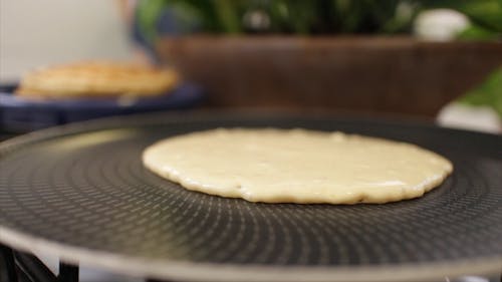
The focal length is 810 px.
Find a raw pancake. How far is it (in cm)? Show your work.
Location: (296, 165)
Opposite edges: (143, 159), (450, 171)
Size in the image = sqrt((450 - 143)^2 + (171 - 159)^2) = 307 px
True size: about 16.3 cm
Depth = focal length * true size / size in the image = 810 * 16.3 / 307 = 43.0 cm
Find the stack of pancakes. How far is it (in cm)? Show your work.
Location: (96, 81)
Opposite edges: (20, 83), (177, 77)
Size in the image = sqrt((177 - 20)^2 + (83 - 77)^2) = 157 px
True size: about 11.7 cm
Depth = focal length * true size / size in the image = 810 * 11.7 / 157 = 60.4 cm
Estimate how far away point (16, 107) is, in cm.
54.5
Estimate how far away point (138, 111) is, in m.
0.580
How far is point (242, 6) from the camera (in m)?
0.690
